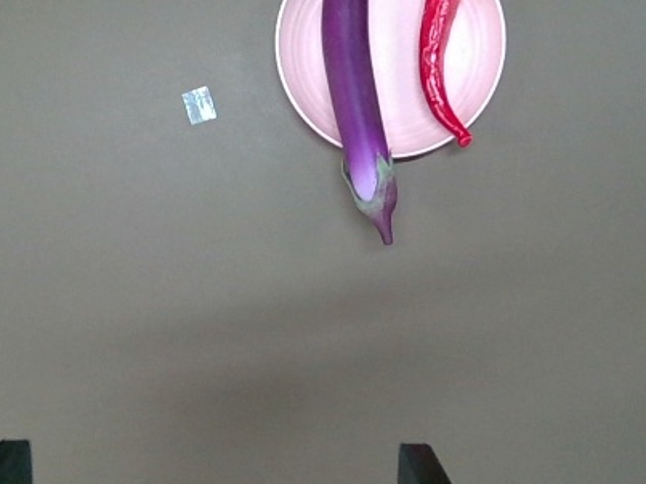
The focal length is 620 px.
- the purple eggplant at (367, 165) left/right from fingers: 9.8cm right
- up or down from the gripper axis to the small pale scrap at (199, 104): up
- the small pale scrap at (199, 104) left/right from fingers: 4.2cm left
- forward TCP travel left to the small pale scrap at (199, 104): 41.5cm
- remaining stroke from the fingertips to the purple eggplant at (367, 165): 34.0cm
